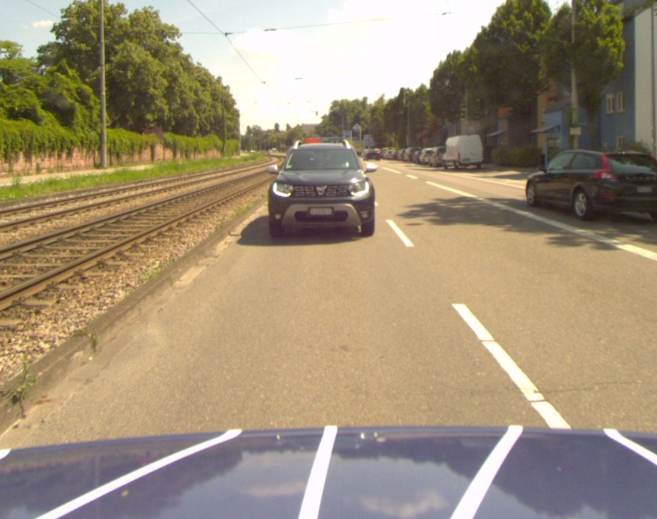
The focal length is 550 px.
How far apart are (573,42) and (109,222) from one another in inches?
1100

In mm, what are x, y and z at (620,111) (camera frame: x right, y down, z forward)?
(18024, -9048, 32393)

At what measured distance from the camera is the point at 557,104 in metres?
36.9

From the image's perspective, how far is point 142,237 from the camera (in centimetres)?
1057

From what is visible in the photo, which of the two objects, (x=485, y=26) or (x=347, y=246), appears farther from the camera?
(x=485, y=26)

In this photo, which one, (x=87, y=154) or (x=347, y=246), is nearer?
(x=347, y=246)

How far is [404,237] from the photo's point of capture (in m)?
9.69

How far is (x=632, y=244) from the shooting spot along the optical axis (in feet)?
28.5

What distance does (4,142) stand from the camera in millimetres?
23005

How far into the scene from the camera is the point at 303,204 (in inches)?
337

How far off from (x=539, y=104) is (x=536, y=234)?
40.4 meters

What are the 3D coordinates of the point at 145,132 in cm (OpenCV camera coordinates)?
(-1692, -1183, 4943)

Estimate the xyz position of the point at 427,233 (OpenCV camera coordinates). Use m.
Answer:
(1.80, -0.51, 10.01)

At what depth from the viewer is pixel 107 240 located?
34.7 ft

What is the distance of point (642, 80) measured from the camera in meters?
30.2

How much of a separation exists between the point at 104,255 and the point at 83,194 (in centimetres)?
1085

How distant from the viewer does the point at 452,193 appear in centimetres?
1800

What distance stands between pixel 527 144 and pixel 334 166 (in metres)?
40.4

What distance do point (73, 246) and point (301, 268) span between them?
15.6ft

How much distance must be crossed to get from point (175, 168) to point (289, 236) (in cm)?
2415

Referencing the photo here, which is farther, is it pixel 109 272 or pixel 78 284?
pixel 109 272

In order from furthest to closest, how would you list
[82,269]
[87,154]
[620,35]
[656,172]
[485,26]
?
[485,26] > [87,154] > [620,35] > [656,172] > [82,269]

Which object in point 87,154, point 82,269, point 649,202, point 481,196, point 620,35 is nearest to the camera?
point 82,269
